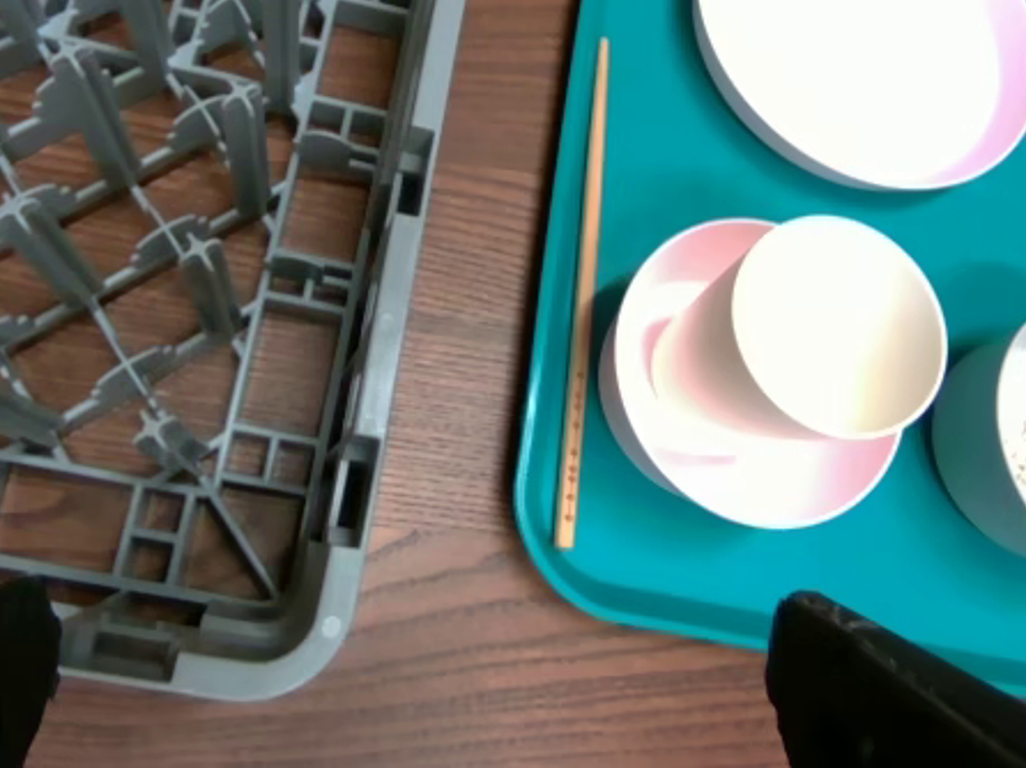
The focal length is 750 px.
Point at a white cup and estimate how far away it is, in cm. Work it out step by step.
Pixel: (799, 355)
Edges: (783, 224), (808, 436)
Span in pixels = sqrt((808 - 783)**2 + (436 - 224)**2) = 213 px
Physical span ~ 7.0 cm
Depth = focal length * physical span / span in pixels = 750 * 7.0 / 213 = 24.6 cm
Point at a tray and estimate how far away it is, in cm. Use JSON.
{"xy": [1020, 240], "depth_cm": 37.4}
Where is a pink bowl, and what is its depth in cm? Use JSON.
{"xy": [785, 484], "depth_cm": 28.6}
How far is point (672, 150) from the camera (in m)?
0.353
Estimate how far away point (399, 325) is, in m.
0.207
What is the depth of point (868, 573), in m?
0.320
